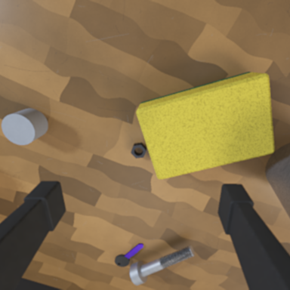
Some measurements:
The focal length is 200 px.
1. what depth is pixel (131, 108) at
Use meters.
About 0.182m
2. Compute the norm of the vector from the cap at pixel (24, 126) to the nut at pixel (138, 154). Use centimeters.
About 9.7cm
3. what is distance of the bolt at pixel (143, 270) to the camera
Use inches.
About 9.3in
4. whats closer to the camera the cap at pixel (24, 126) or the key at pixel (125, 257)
The cap
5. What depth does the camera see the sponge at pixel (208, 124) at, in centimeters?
About 15.0cm
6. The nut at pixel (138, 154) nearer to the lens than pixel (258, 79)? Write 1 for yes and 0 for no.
0
